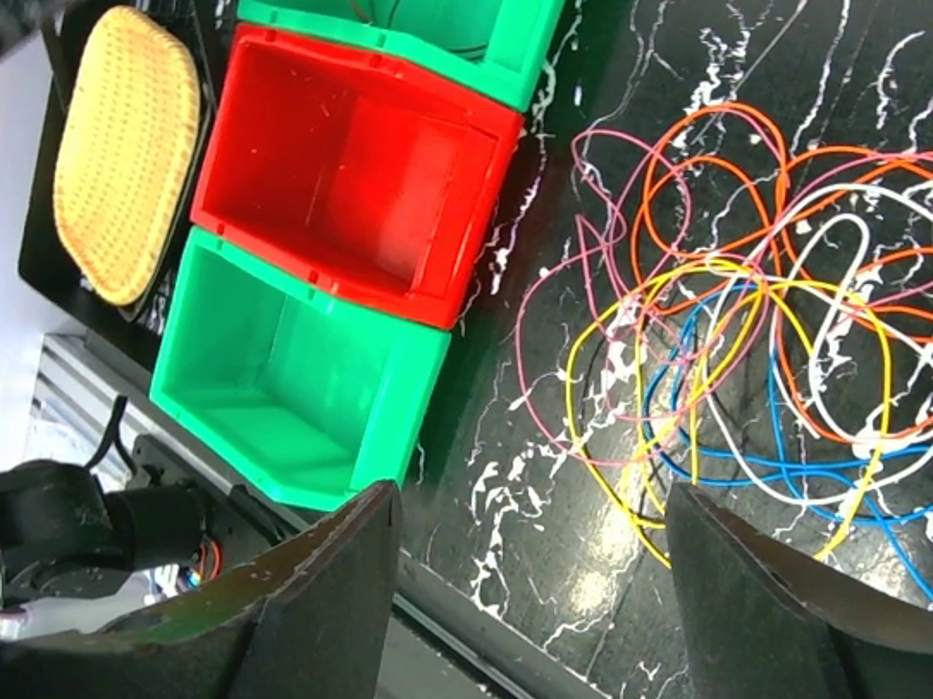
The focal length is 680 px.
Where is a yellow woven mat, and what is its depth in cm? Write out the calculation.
Position in the image: (131, 142)
Edge pixels: (89, 281), (161, 26)
Span in pixels = sqrt((161 - 89)**2 + (281 - 26)**2) = 265 px
Real span ~ 19.9 cm
Depth = focal length * real span / span in pixels = 680 * 19.9 / 265 = 51.1 cm
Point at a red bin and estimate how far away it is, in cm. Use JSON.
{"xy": [353, 171], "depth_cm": 44.5}
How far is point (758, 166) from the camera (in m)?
0.31
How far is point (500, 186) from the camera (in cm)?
35.9
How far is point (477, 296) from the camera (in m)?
0.40
